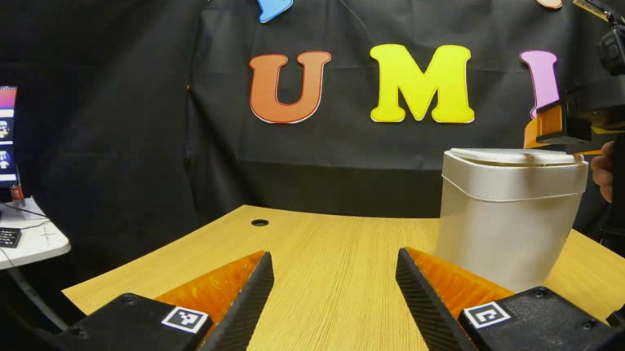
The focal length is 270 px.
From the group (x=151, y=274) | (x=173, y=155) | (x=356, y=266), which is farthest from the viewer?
(x=173, y=155)

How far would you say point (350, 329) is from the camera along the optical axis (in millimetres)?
308

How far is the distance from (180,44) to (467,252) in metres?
1.090

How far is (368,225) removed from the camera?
0.693 meters

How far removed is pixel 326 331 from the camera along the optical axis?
30.3 cm

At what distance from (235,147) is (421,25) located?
82.7 centimetres

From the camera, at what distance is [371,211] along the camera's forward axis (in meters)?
0.818

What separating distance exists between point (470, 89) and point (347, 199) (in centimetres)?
58.2

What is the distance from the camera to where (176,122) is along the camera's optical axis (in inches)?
33.75

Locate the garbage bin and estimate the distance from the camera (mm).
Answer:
(508,218), 232 mm

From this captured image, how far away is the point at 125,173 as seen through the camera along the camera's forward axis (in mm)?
680

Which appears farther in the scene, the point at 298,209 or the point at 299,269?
the point at 298,209

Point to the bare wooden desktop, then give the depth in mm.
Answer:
(324,254), 537 mm

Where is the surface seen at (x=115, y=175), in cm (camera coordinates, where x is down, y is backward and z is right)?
(2.1, -64.5, -61.8)

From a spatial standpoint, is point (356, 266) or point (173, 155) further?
point (173, 155)

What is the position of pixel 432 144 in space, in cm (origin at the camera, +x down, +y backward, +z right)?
(-10.3, -74.0, 37.1)

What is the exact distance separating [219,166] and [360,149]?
1.720 ft

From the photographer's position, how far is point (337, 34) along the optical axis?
0.789 m

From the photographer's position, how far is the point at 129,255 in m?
0.685
